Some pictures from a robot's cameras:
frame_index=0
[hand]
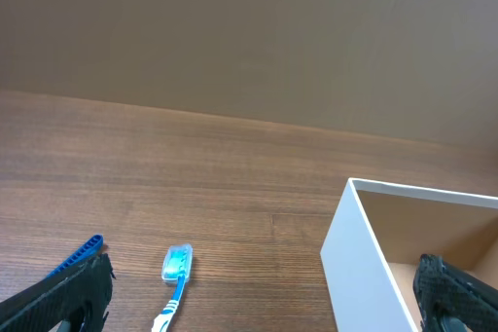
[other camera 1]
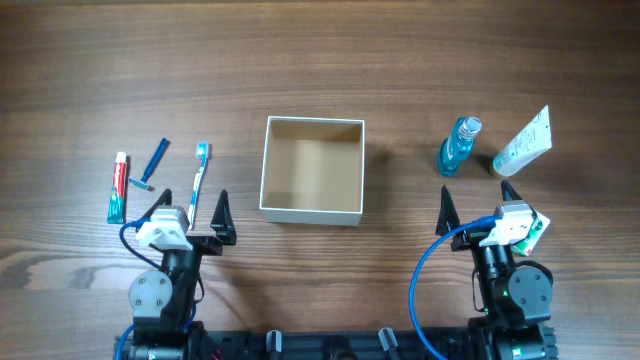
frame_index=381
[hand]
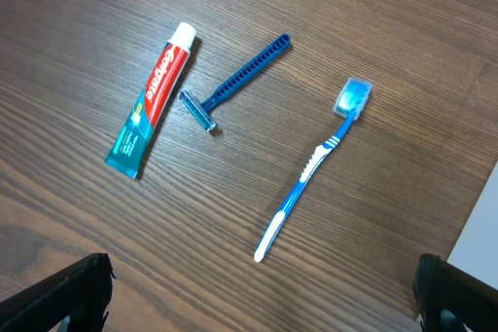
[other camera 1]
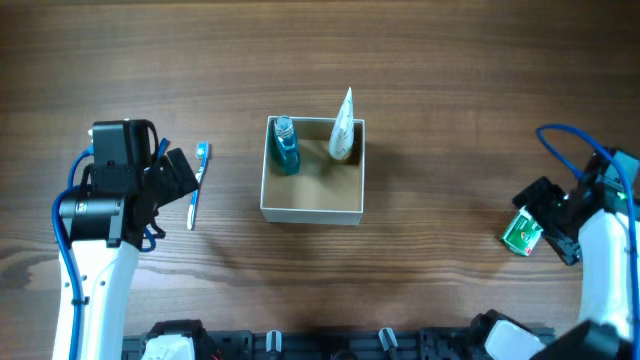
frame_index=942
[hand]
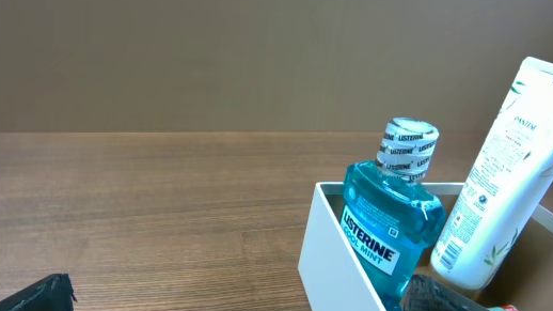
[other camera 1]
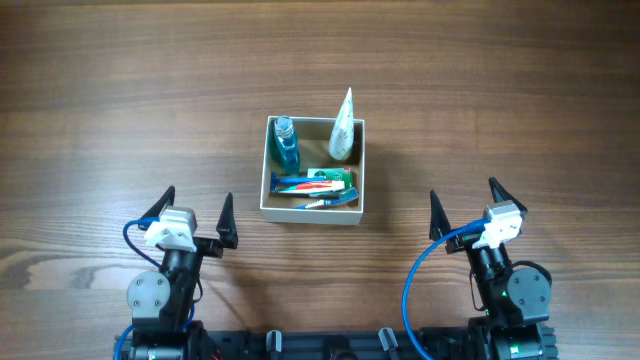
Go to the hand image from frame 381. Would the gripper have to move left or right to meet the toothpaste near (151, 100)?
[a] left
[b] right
a
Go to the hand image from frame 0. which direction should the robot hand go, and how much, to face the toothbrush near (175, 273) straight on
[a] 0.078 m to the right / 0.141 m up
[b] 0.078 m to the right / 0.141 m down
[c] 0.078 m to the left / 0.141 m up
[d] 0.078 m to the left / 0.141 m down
d
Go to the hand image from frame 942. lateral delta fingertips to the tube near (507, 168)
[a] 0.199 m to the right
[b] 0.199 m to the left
a
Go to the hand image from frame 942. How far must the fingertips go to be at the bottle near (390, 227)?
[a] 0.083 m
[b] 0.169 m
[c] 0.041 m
b
